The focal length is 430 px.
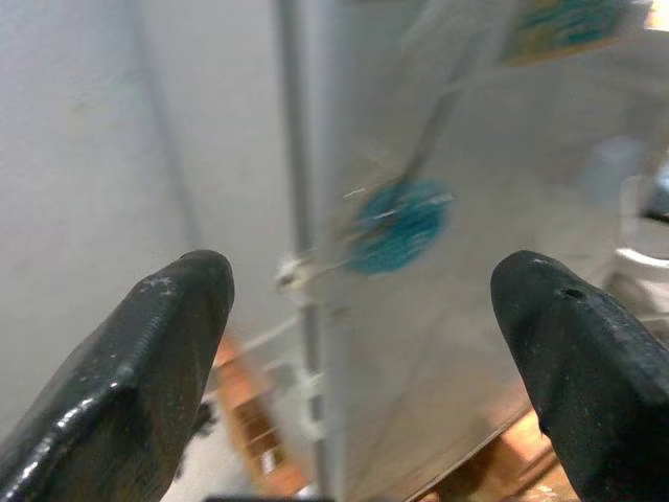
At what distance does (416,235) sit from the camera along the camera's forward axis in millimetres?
242

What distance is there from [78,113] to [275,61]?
452 mm

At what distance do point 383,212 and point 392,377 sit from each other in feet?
0.532

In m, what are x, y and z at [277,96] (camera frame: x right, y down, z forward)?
(-0.029, -0.075, 0.203)

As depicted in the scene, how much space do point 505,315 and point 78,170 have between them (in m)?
0.613

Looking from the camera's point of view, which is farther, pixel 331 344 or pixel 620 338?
pixel 331 344

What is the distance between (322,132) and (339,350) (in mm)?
153

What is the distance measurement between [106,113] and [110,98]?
2.0 cm

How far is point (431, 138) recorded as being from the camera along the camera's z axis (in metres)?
0.204

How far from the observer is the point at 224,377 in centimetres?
73.8

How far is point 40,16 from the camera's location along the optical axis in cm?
45.9

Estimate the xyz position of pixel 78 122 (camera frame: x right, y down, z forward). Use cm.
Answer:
(-32.4, -16.3, 53.1)

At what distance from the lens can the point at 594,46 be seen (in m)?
0.230

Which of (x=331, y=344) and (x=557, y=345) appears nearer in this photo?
(x=557, y=345)

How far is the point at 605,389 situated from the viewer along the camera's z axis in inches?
2.46

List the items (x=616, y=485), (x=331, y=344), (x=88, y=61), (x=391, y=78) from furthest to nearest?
1. (x=88, y=61)
2. (x=331, y=344)
3. (x=391, y=78)
4. (x=616, y=485)

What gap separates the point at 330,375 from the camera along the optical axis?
31.6 centimetres

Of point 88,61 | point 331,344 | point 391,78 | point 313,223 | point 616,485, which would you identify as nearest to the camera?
point 616,485

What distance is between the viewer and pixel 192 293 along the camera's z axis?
7.6 centimetres

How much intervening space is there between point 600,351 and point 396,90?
145 mm

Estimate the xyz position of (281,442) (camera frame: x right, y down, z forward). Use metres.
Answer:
(-0.096, 0.328, 0.735)

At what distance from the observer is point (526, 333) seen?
0.085m

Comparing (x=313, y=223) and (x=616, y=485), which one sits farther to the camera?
(x=313, y=223)
